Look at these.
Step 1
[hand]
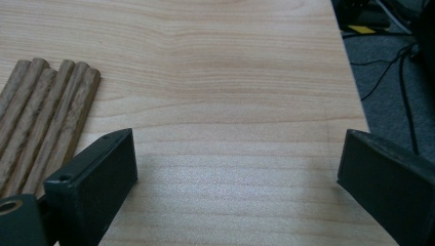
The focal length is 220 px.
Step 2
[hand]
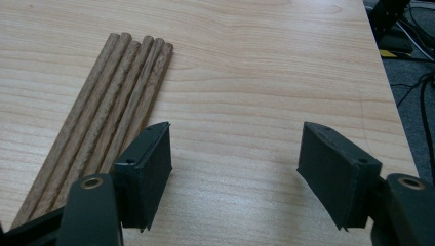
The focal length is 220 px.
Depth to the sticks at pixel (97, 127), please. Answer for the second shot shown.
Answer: about 11.3 cm
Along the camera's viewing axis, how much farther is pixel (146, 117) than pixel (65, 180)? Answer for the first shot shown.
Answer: about 5.9 cm
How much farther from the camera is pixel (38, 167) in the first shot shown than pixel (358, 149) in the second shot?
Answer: 2.4 cm
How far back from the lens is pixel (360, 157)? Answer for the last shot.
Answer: about 6.6 cm
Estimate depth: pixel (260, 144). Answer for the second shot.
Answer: about 12.0 cm
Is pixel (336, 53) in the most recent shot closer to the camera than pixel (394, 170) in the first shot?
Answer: no
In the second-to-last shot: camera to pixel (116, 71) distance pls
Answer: about 12.7 cm
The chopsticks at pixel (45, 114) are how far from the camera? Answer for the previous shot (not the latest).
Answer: about 10.6 cm
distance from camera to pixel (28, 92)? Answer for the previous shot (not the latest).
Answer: about 11.1 cm
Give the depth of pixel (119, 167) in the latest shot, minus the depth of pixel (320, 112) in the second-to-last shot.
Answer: -5.7 cm
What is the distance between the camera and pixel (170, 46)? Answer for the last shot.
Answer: about 14.6 cm
